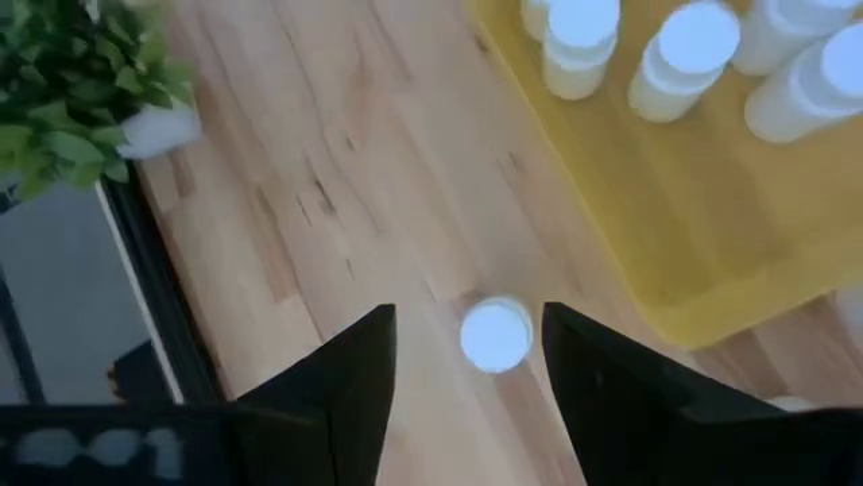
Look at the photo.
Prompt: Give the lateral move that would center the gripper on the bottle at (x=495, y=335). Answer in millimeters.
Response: Maybe 21 mm to the right.

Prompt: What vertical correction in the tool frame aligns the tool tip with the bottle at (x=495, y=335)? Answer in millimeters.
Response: Move the gripper 66 mm down.

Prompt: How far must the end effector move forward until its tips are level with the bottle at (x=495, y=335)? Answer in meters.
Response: About 0.103 m, forward only.

